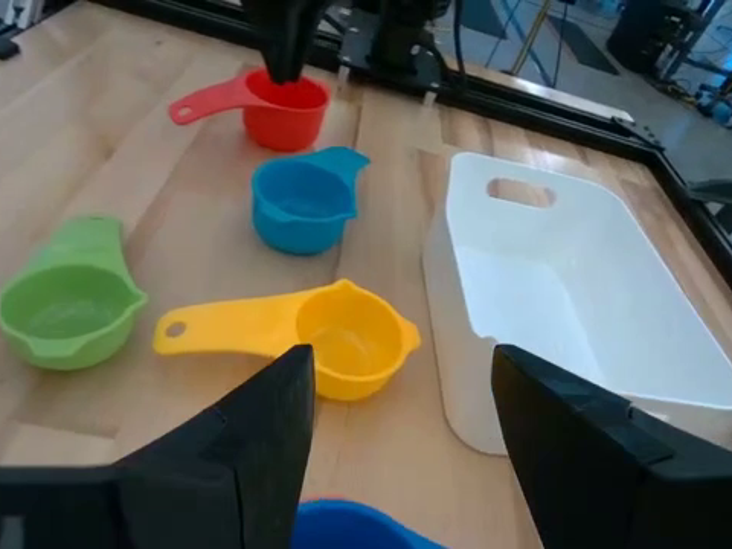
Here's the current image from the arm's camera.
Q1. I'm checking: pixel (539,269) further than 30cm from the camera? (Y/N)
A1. Y

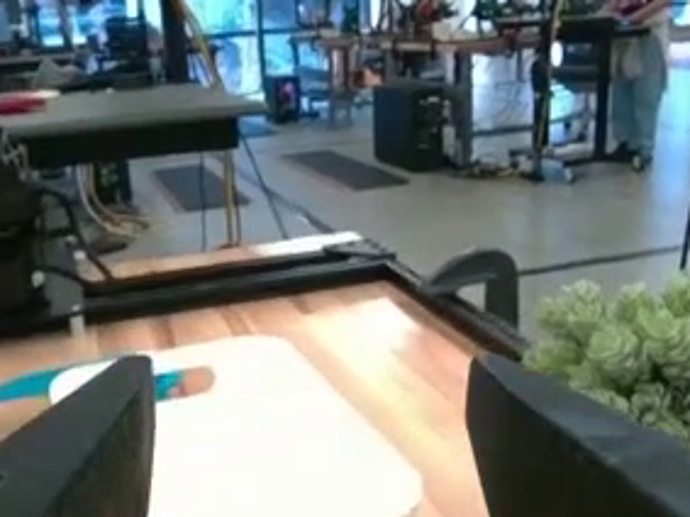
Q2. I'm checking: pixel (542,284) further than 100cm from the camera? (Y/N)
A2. Y

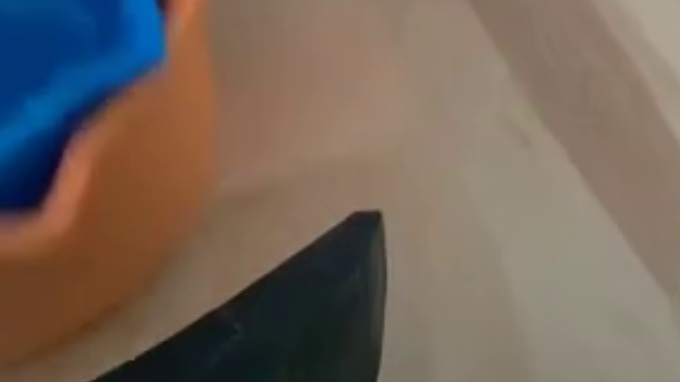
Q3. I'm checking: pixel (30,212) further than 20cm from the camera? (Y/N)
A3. N

